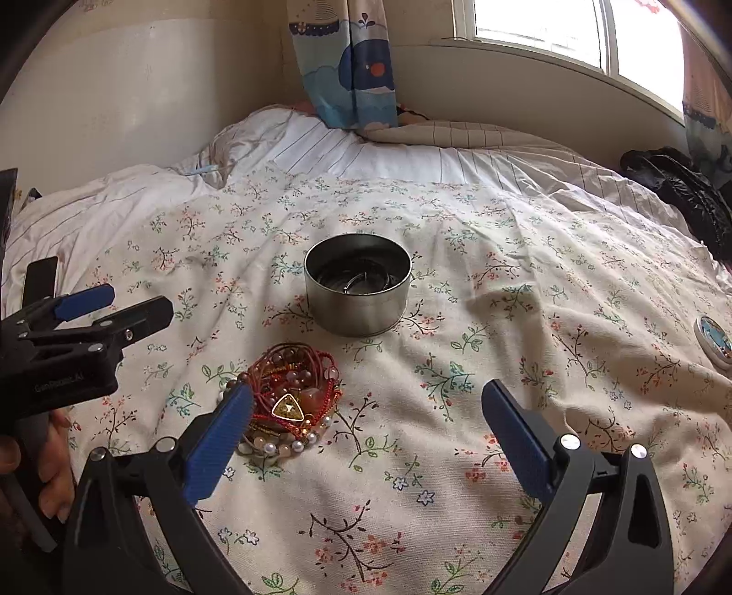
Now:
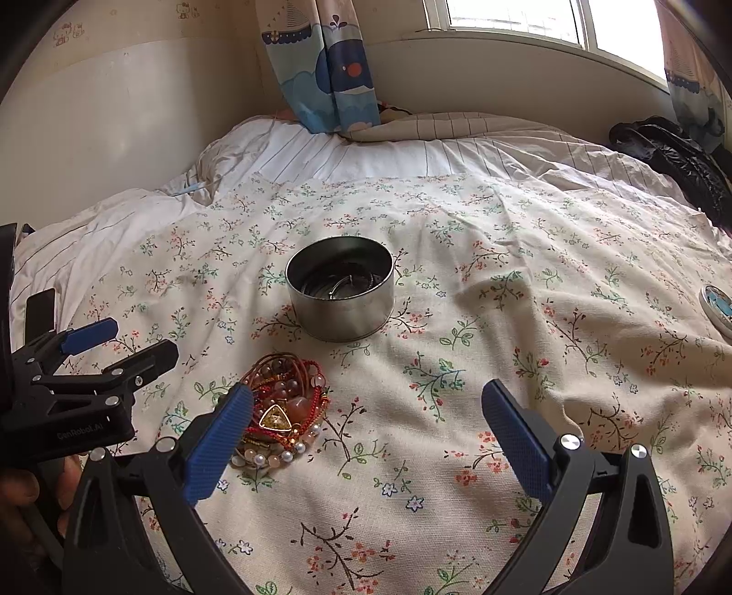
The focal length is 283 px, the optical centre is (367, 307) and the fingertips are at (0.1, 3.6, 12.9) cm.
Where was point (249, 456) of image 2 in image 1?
[258, 444]
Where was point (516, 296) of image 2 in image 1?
[526, 308]
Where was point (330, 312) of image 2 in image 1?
[347, 306]
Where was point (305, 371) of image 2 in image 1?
[319, 362]
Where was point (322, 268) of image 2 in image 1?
[338, 263]
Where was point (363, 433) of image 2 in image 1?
[374, 427]
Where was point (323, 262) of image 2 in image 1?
[340, 256]
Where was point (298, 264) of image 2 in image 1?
[315, 256]
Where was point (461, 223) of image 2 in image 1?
[475, 233]
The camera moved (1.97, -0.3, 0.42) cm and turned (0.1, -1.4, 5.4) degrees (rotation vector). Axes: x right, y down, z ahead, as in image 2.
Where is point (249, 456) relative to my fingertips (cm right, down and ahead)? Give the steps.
In image 1: (258, 444)
Lens distortion: too large to triangulate
Estimated depth ≈ 15.4 cm
Right of the camera ≈ -7.7 cm
Down from the camera ≈ 9.7 cm
From the fingertips = (right, down, depth) - fingertips = (-7.7, 9.7, 15.4) - (0.1, 3.6, 12.9) = (-7.8, 6.1, 2.5) cm
Would the fingertips close on that exact spot? no
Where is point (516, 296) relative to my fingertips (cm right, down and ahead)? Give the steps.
In image 1: (526, 308)
Lens distortion: too large to triangulate
Estimated depth ≈ 21.3 cm
Right of the camera ≈ 12.5 cm
Down from the camera ≈ -0.9 cm
From the fingertips = (right, down, depth) - fingertips = (12.5, -0.9, 21.3) - (0.1, 3.6, 12.9) = (12.4, -4.5, 8.4) cm
Would the fingertips close on that exact spot? no
